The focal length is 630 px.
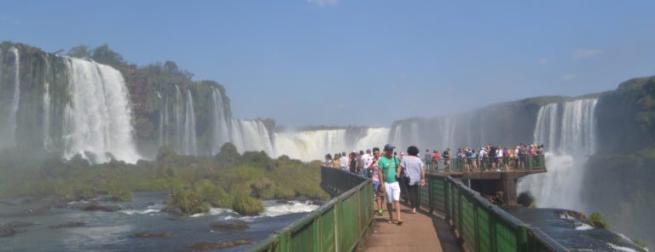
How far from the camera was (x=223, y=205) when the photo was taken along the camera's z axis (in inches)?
1255

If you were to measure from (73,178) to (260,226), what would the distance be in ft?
69.9

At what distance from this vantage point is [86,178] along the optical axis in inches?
1622

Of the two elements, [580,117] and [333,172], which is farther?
[580,117]

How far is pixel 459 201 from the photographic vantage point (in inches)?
428

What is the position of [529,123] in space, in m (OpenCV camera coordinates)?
(21.75, -0.32, 67.44)

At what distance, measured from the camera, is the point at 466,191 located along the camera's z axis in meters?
9.47

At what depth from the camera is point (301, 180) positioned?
43.8 m

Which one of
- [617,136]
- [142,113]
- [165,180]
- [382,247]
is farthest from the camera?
[142,113]

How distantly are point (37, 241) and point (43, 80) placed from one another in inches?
1246

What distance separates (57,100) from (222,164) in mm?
14182

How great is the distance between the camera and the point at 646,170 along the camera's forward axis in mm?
46344

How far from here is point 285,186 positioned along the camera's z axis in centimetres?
4047

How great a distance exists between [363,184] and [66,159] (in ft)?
134

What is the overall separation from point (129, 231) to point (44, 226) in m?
3.72

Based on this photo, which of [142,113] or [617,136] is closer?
[617,136]

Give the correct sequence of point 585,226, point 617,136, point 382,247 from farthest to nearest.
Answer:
point 617,136
point 585,226
point 382,247

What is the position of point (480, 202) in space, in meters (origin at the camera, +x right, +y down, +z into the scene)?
(1.87, 0.93, 7.65)

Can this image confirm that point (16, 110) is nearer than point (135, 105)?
Yes

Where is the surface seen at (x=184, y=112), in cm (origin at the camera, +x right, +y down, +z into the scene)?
(-1681, -156, 7356)

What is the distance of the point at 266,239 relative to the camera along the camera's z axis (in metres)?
4.52

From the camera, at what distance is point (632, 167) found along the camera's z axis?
47.2 m

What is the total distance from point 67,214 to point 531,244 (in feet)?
89.6
